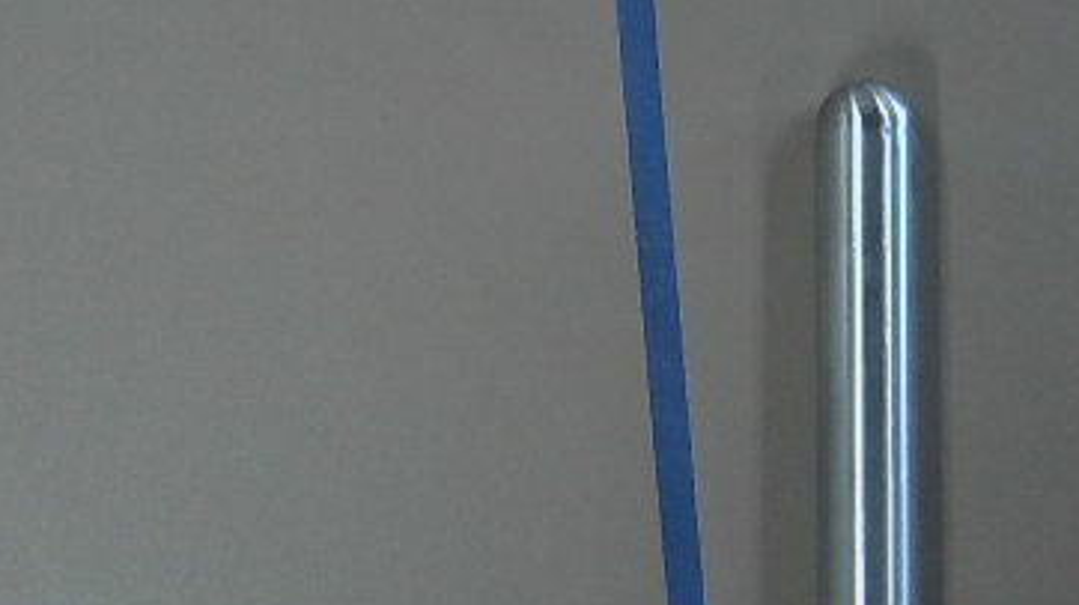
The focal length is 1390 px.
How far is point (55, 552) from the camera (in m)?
0.37
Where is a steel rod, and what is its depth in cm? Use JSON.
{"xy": [865, 448], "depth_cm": 34.9}
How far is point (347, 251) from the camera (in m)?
0.36
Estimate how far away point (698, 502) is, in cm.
36.5
